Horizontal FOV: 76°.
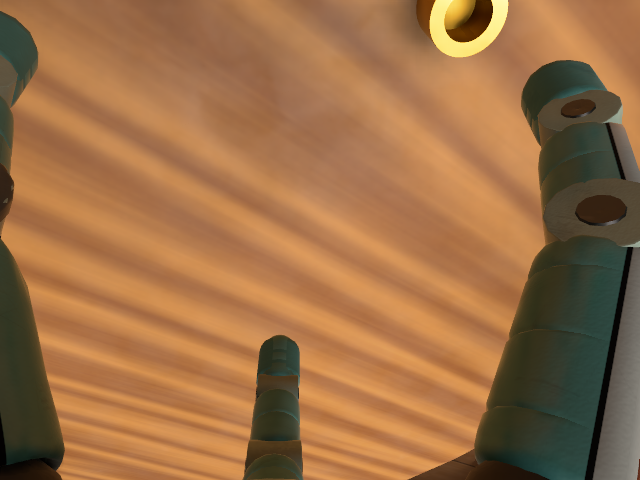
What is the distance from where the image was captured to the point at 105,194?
250mm

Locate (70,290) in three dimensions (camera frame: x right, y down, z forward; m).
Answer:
(-0.184, 0.037, 0.303)

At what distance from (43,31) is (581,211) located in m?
0.231

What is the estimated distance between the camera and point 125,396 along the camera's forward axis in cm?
40.1

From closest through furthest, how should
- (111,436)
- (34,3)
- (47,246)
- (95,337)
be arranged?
(34,3) < (47,246) < (95,337) < (111,436)

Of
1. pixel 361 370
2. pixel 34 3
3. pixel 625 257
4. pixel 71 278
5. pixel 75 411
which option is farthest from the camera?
pixel 75 411

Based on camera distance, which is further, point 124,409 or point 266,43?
point 124,409

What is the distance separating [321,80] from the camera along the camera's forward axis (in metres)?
0.210

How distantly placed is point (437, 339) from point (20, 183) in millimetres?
327

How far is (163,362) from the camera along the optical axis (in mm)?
366

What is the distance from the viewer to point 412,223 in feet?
0.898

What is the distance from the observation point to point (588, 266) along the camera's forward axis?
6.3 centimetres

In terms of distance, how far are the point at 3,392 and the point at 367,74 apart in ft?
0.658

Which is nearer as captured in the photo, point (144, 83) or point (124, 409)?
point (144, 83)

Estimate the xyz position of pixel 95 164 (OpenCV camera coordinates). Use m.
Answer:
(-0.130, -0.044, 0.236)

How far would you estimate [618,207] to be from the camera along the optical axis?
0.224ft

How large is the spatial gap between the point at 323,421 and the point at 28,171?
36.4 cm

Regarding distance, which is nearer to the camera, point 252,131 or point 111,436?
point 252,131

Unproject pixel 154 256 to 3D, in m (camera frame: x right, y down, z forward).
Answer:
(-0.115, 0.011, 0.284)

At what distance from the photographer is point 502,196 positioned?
0.860 feet

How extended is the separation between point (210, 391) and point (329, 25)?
34.3 cm

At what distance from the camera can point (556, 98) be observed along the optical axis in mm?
98

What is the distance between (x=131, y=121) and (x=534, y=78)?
0.195 metres
